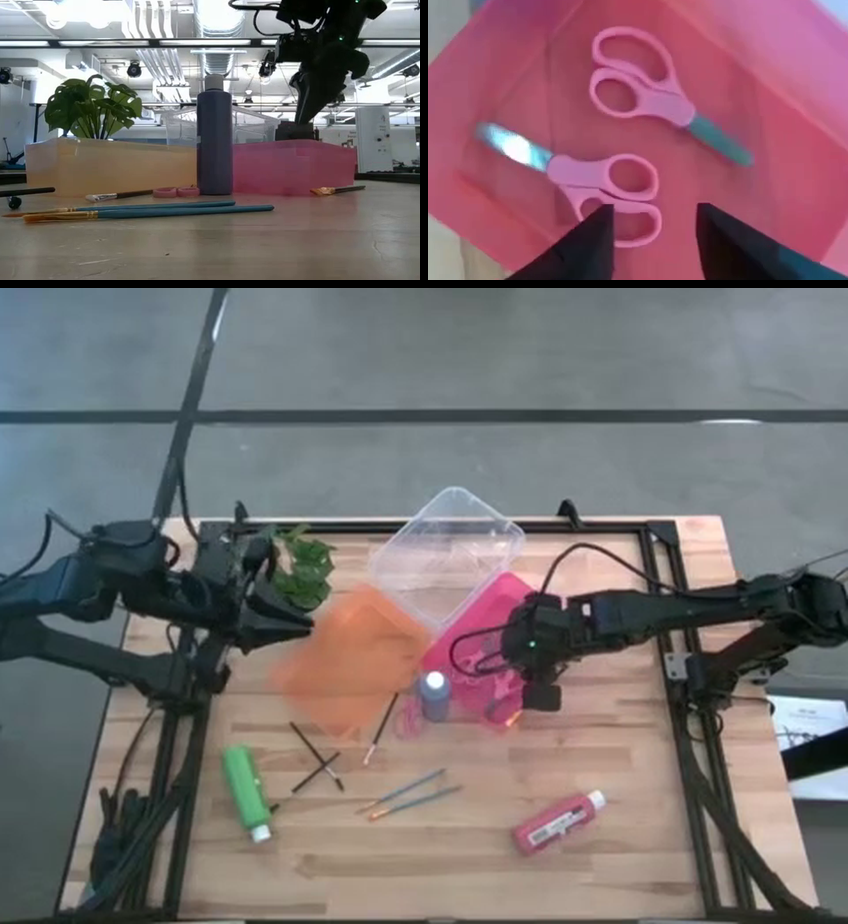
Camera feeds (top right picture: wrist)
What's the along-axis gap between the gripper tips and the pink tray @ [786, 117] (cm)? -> 13.3cm
